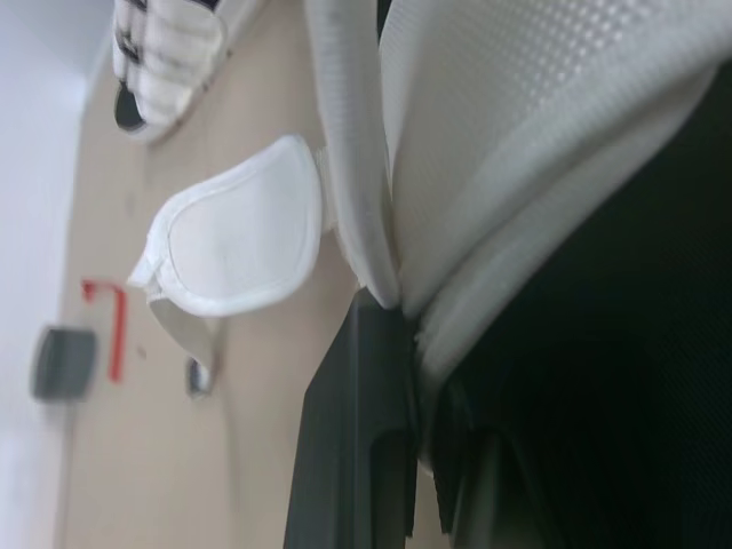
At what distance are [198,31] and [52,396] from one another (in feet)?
1.158

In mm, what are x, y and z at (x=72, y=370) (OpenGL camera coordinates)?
(-280, -95, -420)

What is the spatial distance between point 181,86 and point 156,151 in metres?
0.109

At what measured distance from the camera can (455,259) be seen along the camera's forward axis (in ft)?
0.207

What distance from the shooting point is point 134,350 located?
0.357 metres

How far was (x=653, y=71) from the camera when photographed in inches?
2.45

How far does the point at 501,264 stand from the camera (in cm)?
5.9

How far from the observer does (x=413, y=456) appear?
61mm

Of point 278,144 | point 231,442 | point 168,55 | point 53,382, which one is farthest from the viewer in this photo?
point 53,382

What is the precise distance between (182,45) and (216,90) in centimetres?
3.9

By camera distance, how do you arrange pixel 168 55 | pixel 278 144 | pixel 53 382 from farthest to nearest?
1. pixel 53 382
2. pixel 168 55
3. pixel 278 144

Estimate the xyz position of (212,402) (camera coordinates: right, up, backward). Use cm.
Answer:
(-8.8, -7.4, -25.1)

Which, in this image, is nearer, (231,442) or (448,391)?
(448,391)

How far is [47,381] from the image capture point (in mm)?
410

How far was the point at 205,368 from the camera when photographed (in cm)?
25.3

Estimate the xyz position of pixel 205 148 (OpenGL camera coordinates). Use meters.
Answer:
(-0.118, 0.088, -0.324)

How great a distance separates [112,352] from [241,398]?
0.234 meters

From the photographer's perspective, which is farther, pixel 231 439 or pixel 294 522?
pixel 231 439

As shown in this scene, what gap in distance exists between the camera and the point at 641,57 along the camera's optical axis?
62 millimetres

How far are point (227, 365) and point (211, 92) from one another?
212mm

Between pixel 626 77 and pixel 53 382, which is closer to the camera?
pixel 626 77

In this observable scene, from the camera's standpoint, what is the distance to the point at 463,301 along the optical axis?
0.205ft
